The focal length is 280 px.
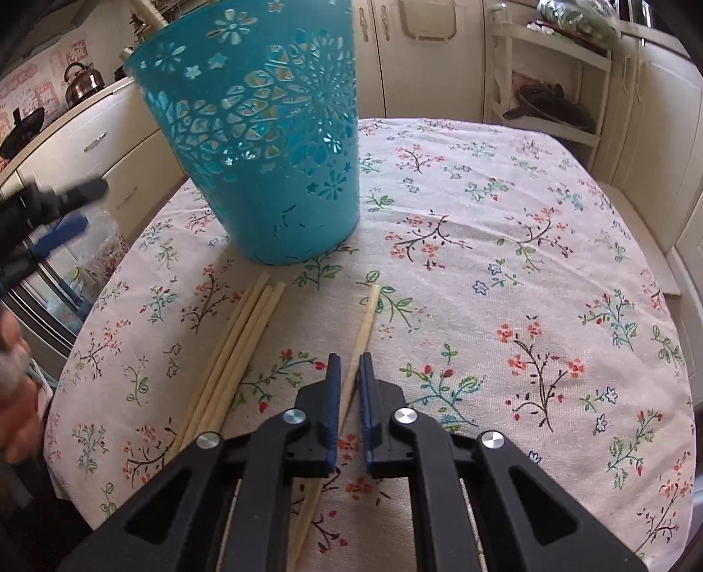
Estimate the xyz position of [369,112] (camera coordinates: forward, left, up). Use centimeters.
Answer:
(90.2, -6.6, 65.4)

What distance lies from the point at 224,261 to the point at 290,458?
0.163m

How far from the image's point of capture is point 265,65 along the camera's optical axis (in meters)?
0.081

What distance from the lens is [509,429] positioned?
0.310 ft

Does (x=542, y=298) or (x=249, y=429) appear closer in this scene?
(x=249, y=429)

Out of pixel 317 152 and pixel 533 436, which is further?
pixel 317 152

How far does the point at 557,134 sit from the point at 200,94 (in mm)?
890

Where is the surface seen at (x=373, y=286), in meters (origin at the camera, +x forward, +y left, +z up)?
(0.157, -0.013, 0.000)

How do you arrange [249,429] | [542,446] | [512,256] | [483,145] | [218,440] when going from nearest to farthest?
1. [218,440]
2. [542,446]
3. [249,429]
4. [512,256]
5. [483,145]

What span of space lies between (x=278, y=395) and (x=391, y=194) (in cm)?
16.8

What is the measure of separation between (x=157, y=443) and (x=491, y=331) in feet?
0.625

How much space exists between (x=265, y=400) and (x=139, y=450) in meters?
0.091

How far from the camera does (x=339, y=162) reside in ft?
0.468

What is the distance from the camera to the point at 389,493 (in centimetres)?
8.8

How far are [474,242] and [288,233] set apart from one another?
0.386 feet

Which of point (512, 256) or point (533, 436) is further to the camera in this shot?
point (512, 256)

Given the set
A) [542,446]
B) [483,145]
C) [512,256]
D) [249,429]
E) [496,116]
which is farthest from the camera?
[496,116]

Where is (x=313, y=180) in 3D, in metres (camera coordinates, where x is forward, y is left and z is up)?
(0.137, 0.020, 0.055)

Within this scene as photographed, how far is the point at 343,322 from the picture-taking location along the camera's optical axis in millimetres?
145

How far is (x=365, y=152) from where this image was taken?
0.871 feet

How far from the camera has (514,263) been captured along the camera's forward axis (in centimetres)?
15.2

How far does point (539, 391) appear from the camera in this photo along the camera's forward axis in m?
0.102

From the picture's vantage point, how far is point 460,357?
122 millimetres
